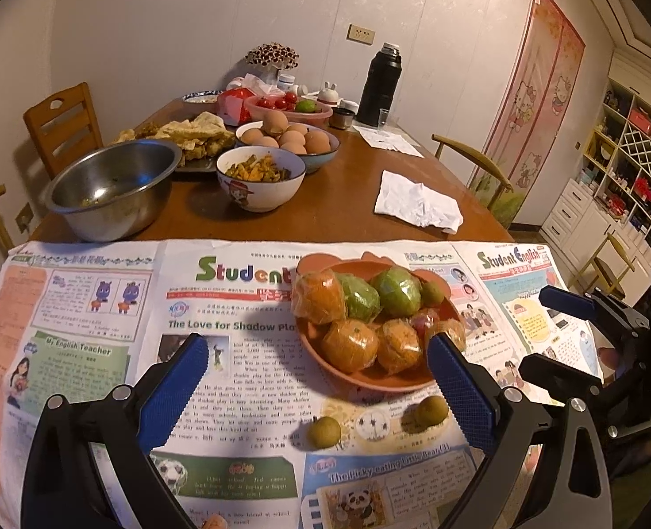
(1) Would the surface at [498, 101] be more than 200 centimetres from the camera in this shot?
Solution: no
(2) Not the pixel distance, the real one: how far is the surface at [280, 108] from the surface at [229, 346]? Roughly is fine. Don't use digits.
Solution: sixty-one centimetres
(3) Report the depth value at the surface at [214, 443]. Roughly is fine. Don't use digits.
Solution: fourteen centimetres
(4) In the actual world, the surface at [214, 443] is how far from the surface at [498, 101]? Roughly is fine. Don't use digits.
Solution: one hundred ninety centimetres
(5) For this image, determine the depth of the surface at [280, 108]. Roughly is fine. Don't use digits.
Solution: sixty centimetres
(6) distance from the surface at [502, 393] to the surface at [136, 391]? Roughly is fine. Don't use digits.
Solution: eleven centimetres
